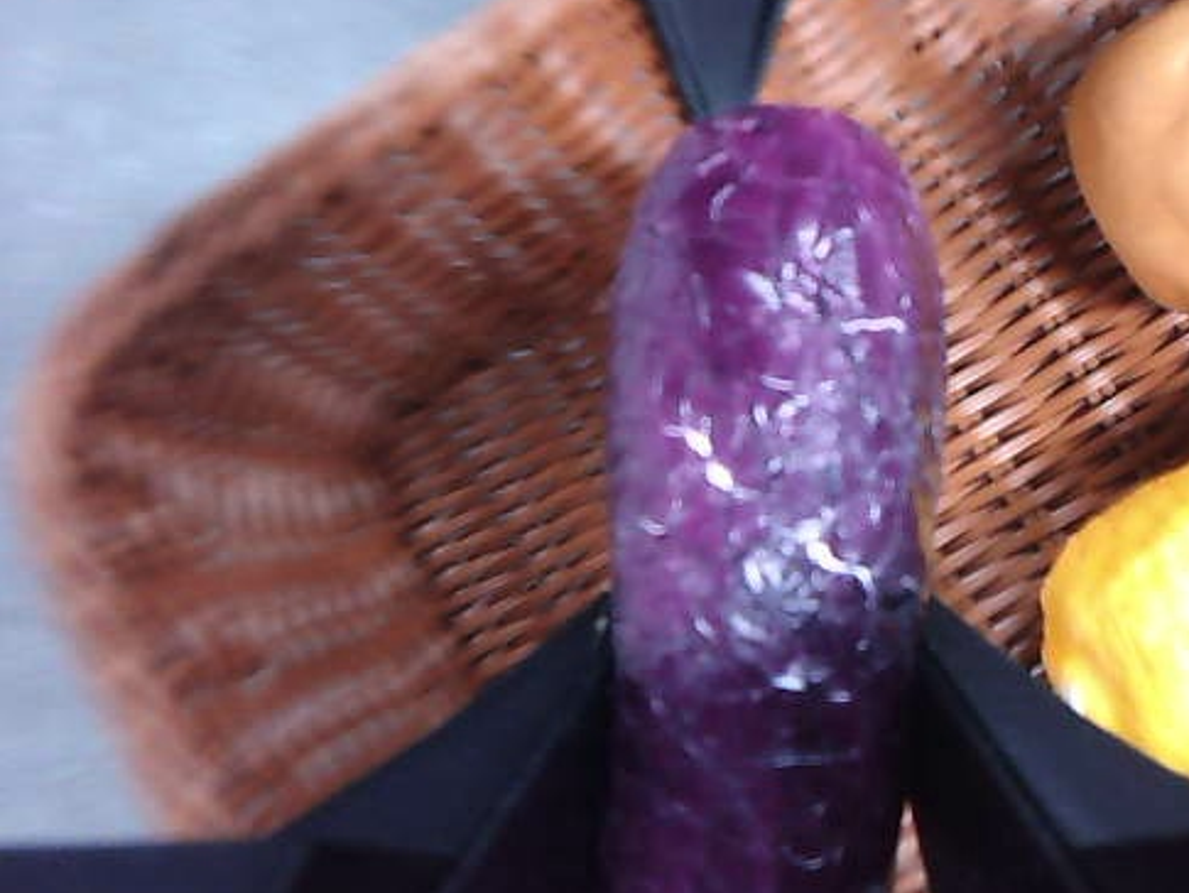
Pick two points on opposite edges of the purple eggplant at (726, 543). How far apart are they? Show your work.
Actual size ≈ 2.8 cm
Edges: (614, 542), (925, 547)
Size in pixels = sqrt((925 - 614)^2 + (547 - 542)^2) = 311 px
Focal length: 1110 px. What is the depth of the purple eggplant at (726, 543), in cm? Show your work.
Distance = focal length * actual size / size in pixels = 1110 * 2.8 / 311 = 10.0 cm
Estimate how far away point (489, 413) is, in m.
0.236
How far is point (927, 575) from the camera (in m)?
0.104
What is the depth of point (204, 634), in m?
0.187
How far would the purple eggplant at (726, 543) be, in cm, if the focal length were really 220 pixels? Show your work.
Distance = focal length * actual size / size in pixels = 220 * 2.8 / 311 = 2.0 cm
